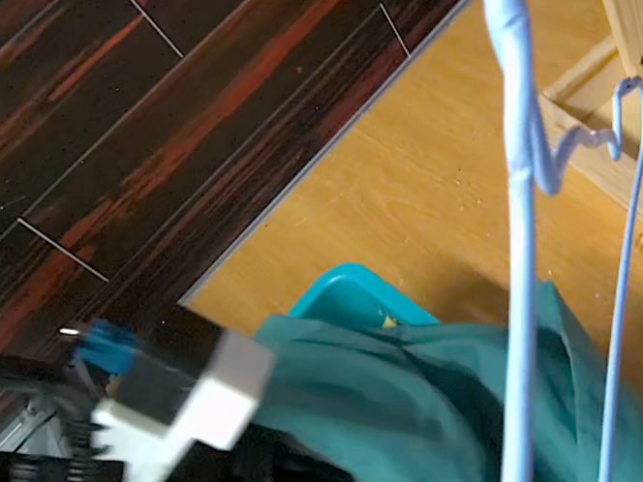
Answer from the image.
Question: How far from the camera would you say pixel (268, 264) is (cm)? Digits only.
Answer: 74.7

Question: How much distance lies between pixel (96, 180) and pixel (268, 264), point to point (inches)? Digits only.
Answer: 8.0

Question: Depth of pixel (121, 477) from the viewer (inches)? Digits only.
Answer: 10.4

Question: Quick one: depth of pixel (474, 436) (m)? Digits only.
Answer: 0.321

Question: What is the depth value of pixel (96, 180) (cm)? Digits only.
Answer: 79.1

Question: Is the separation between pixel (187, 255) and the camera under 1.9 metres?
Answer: yes

